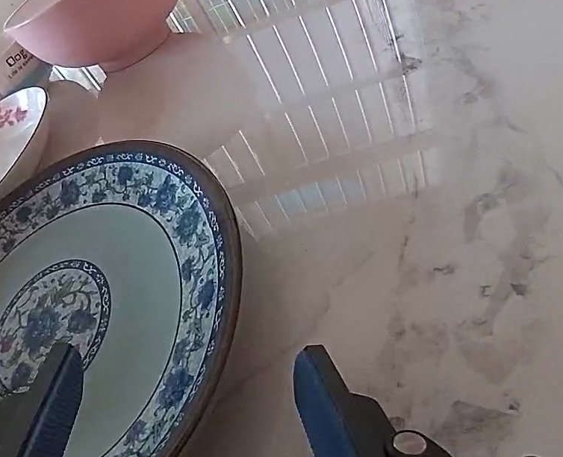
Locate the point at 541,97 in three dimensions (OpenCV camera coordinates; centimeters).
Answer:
(11.6, -5.5, 17.1)

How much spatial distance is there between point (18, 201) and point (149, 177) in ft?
0.298

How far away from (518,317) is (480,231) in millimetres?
34

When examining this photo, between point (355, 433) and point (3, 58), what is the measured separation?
374mm

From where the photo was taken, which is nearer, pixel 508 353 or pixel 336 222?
pixel 508 353

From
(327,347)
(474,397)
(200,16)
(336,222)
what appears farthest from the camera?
(200,16)

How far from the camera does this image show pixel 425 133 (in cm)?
18.2

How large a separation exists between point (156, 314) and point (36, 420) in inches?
3.40

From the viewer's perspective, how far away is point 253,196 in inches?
7.61

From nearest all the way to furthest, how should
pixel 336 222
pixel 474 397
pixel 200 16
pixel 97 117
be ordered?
pixel 474 397
pixel 336 222
pixel 97 117
pixel 200 16

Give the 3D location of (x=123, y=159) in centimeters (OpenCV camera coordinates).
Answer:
(-7.5, -3.3, 20.9)

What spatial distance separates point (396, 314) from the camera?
5.54 inches

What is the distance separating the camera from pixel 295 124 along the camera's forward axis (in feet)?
0.698

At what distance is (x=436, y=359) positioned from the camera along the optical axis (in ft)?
0.417

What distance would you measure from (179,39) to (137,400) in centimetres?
27.4

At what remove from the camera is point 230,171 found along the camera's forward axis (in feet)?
0.684

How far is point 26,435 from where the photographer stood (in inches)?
2.76

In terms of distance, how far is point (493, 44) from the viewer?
20.1 centimetres

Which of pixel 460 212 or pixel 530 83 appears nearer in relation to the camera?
pixel 460 212

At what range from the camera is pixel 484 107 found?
0.179m

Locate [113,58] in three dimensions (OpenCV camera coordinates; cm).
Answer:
(-11.9, -12.7, 30.6)

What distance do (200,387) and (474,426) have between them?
0.078 m

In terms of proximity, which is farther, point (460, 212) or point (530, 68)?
point (530, 68)
